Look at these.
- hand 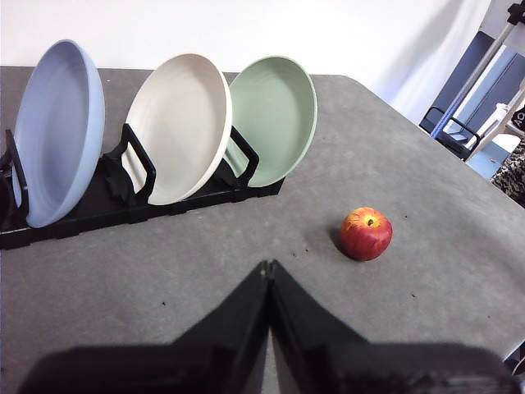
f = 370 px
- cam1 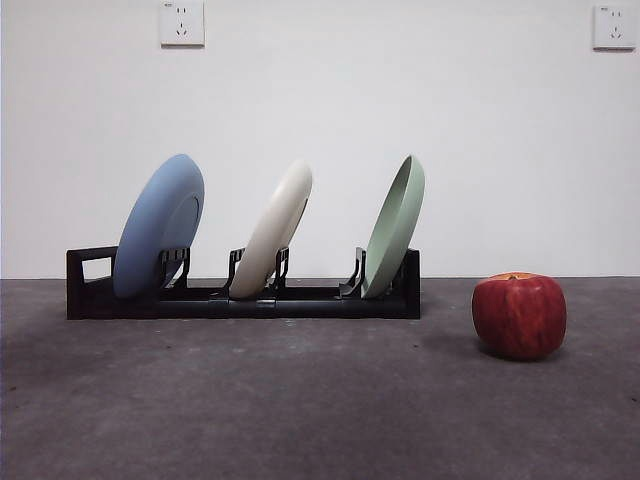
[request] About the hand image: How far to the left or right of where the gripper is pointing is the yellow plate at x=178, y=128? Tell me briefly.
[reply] I'd say 4.9 inches left.
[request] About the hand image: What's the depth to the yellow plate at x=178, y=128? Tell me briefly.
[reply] It's roughly 20.1 inches from the lens.
